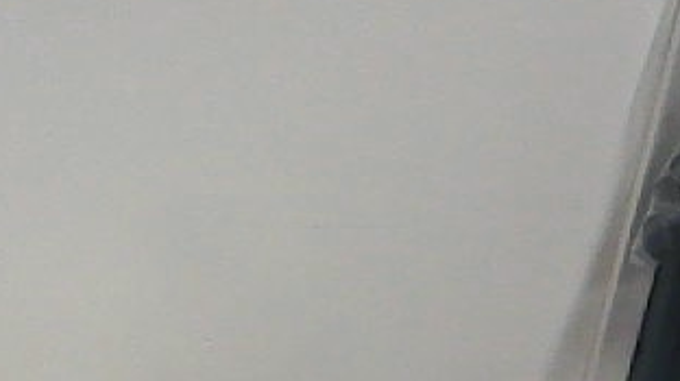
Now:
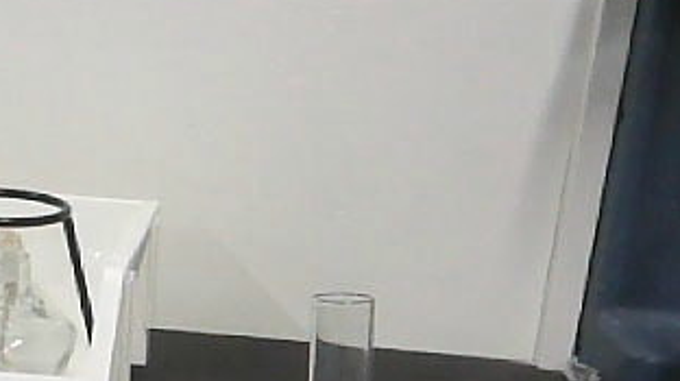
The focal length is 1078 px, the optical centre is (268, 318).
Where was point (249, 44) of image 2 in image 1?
[255, 257]
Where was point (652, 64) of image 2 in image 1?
[675, 309]
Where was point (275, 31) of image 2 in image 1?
[283, 246]
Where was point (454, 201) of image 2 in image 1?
out of view
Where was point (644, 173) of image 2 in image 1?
out of view
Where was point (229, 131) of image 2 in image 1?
[231, 340]
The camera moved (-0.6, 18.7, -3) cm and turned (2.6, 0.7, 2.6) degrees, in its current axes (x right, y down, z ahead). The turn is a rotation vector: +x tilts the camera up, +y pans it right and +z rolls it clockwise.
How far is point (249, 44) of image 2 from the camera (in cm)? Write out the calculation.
Match in image 1: (255, 257)
Lens distortion: small
Without the rotation = (255, 257) rotated by (-2.6, -0.7, -2.6) degrees = (240, 307)
Parallax in y = 307 − 44 = 263 px
Pixels from centre = 307 − 318 = -11 px
Depth = (focal length × move down − pixels from centre × move ahead) / parallax = (1078 × 18.7 − (-11) × (-3)) / 263 = (20158.6 − 33) / 263 = 20125.6 / 263 = 76.5 cm
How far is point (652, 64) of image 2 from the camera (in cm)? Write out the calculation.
Match in image 1: (675, 309)
Lens distortion: small
Without the rotation = (675, 309) rotated by (-2.6, -0.7, -2.6) degrees = (660, 340)
Parallax in y = 340 − 64 = 276 px
Pixels from centre = 340 − 318 = 22 px
Depth = (focal length × move down − pixels from centre × move ahead) / parallax = (1078 × 18.7 − 22 × (-3)) / 276 = (20158.6 − (-66)) / 276 = 20224.6 / 276 = 73.3 cm
